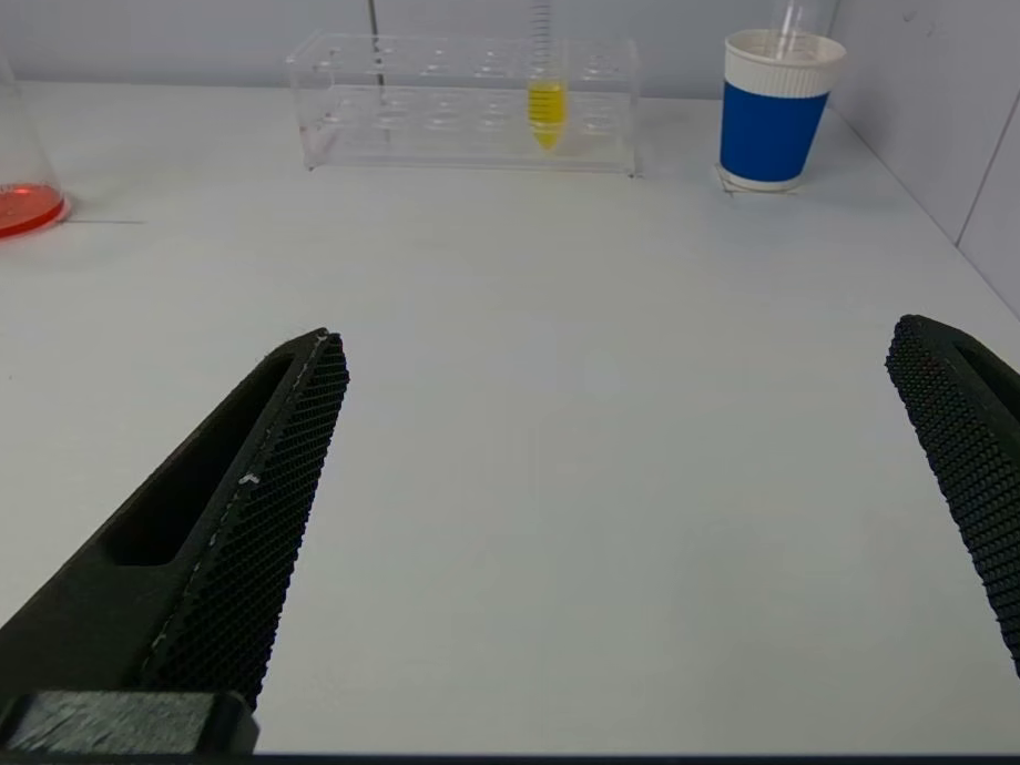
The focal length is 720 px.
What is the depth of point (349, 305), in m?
0.38
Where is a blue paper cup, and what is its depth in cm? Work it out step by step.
Location: (775, 90)
Opposite edges: (775, 190), (785, 60)
Span in the image = sqrt((785 - 775)^2 + (190 - 60)^2) = 130 px
Real span ≈ 8.8 cm
Distance from the camera = focal length * real span / span in the image = 720 * 8.8 / 130 = 48.7 cm
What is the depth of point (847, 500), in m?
0.28
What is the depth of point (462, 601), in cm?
24.1
